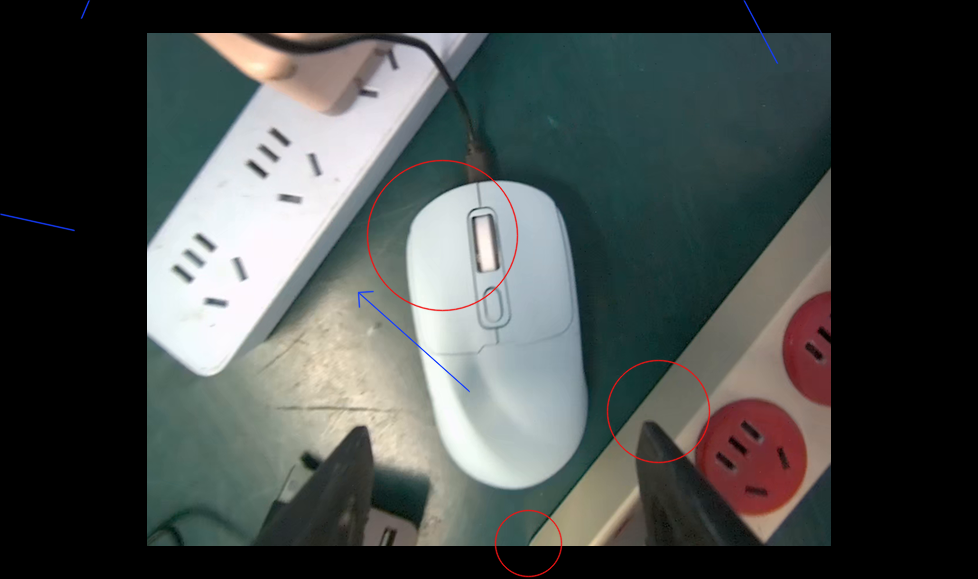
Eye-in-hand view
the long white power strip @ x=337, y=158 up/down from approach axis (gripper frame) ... Up 5 centimetres
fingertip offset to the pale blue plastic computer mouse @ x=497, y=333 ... Left 0 centimetres, up 0 centimetres, forward 4 centimetres
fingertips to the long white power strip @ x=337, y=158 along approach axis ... 7 centimetres
